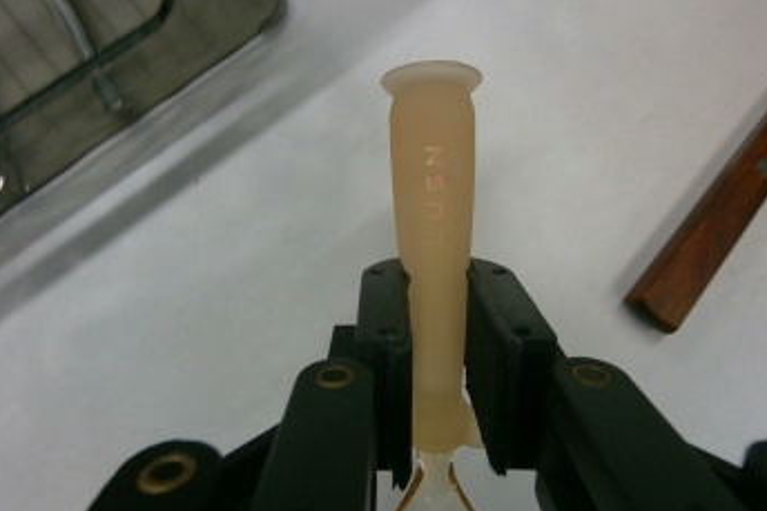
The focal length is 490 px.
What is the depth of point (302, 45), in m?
0.153
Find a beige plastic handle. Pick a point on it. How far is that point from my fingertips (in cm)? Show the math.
Where the fingertips would meet: pixel (435, 298), depth ≈ 11.4 cm
Beige plastic handle: pixel (429, 85), depth ≈ 8.1 cm
Forward = object depth − fingertip depth = 8.1 − 11.4 = -3.3 cm
Right of the fingertips ≈ -0.4 cm
Down from the fingertips ≈ -3.8 cm
Total distance = √(forward² + right² + down²) = √((-3.3)² + (-0.4)² + (-3.8)²) = 5.0 cm
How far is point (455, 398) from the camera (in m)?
0.085
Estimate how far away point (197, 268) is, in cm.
14.2
